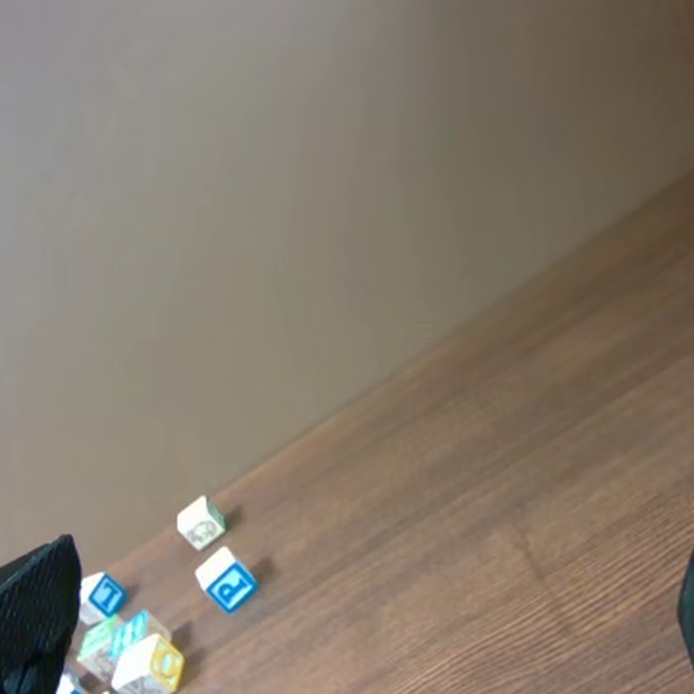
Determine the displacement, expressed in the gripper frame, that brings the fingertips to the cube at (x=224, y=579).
11.4cm to the left, then 27.0cm down, then 26.8cm forward

